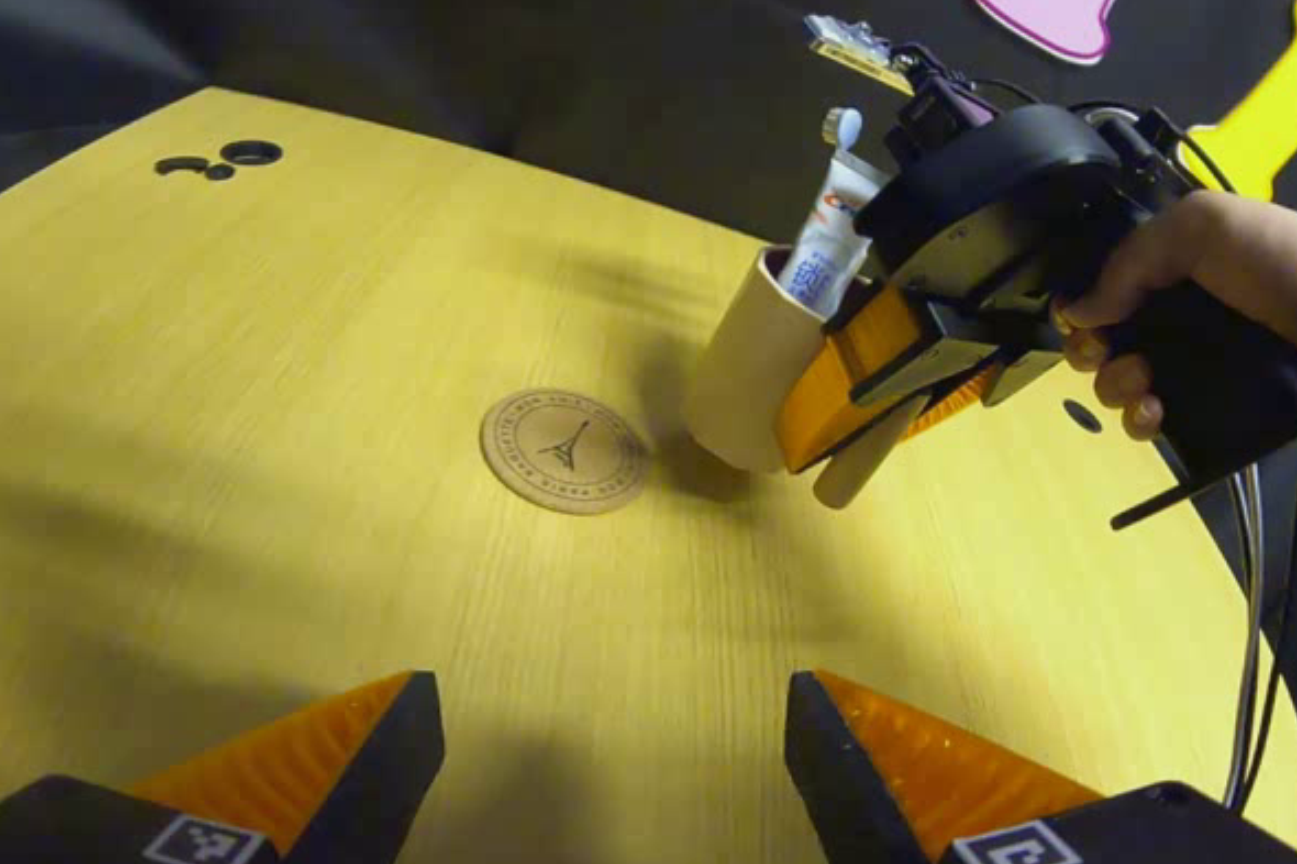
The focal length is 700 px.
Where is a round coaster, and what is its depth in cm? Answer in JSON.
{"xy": [563, 445], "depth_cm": 35.9}
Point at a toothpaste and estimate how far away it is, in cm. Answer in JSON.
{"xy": [827, 253], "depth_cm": 30.4}
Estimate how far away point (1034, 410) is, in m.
0.559
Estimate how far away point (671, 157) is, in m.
0.583
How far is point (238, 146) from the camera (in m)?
0.470
